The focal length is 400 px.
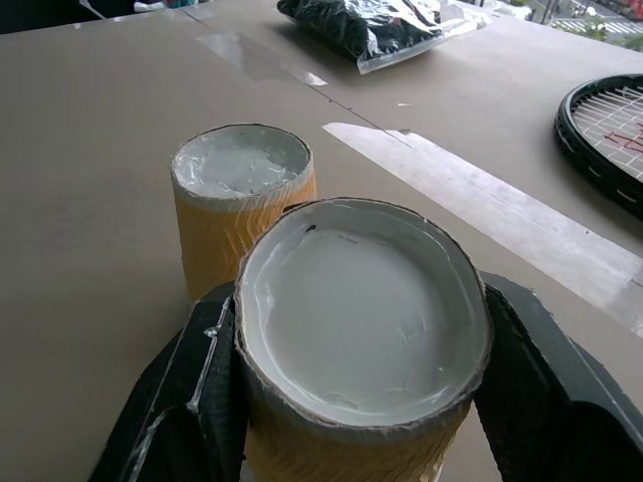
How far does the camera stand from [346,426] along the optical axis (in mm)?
64

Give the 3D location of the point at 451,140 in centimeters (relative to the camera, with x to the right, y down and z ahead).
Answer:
(10.6, -8.1, 31.3)

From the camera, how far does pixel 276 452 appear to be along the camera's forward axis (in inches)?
3.04

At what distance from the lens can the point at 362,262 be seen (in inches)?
3.49

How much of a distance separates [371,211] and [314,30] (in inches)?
17.17

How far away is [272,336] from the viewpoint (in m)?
0.08

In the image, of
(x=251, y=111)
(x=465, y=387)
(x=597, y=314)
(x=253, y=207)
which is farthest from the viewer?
(x=251, y=111)

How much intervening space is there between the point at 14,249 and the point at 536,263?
301 millimetres

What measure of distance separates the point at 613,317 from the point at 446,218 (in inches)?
3.95

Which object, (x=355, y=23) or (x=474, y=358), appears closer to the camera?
(x=474, y=358)

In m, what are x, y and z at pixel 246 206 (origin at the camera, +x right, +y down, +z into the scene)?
(-0.024, -0.012, 0.133)

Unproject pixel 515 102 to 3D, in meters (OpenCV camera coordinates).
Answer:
(0.183, -0.128, 0.362)

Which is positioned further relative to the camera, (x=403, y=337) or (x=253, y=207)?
(x=253, y=207)

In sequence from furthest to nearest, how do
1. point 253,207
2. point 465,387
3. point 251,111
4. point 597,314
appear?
point 251,111
point 597,314
point 253,207
point 465,387

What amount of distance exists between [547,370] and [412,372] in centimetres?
2.2

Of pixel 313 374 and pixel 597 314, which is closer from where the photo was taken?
pixel 313 374

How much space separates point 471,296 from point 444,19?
43.3 cm

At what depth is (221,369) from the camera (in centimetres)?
7.0

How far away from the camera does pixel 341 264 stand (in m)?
0.09

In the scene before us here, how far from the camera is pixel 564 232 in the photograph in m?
0.24

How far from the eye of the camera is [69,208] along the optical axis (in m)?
0.25

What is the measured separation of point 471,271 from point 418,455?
0.04 m

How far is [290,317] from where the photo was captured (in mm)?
81
